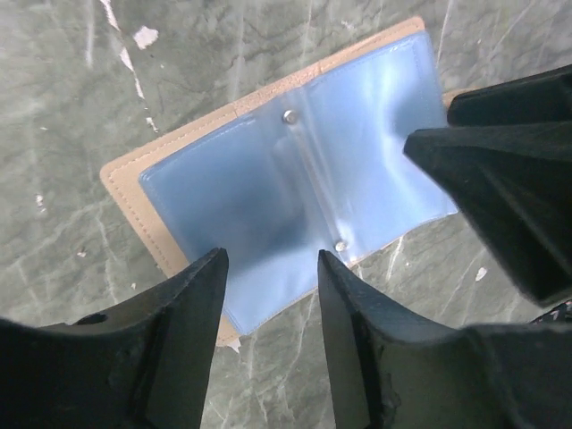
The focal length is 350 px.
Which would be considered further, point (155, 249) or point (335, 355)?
point (155, 249)

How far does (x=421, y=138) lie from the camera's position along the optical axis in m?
0.141

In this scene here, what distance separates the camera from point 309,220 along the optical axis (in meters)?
0.177

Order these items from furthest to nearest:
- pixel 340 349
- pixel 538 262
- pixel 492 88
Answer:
pixel 492 88 → pixel 538 262 → pixel 340 349

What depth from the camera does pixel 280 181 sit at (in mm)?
165

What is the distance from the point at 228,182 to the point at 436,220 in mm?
130

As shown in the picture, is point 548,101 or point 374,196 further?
point 374,196

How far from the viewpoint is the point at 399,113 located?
6.87 inches

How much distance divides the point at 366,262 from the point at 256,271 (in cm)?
6.6

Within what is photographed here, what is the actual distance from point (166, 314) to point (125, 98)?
0.094 meters

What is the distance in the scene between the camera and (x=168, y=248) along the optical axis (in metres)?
0.156

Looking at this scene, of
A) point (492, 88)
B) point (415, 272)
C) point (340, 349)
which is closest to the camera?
point (340, 349)

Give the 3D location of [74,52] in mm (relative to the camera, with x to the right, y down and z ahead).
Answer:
(-75, -58, 122)

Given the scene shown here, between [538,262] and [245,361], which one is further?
[245,361]

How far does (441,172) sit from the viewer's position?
0.142 meters

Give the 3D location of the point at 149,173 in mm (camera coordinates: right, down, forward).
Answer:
(-56, -18, 143)

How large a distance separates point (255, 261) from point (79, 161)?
8.7 cm

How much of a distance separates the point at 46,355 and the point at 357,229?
0.164m

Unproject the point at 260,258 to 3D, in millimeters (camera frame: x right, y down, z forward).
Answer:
(-12, 21, 173)

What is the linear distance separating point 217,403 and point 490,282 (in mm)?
200

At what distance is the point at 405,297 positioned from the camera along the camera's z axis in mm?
220

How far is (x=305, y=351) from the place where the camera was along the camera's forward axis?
203mm

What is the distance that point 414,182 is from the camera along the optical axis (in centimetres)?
18.9
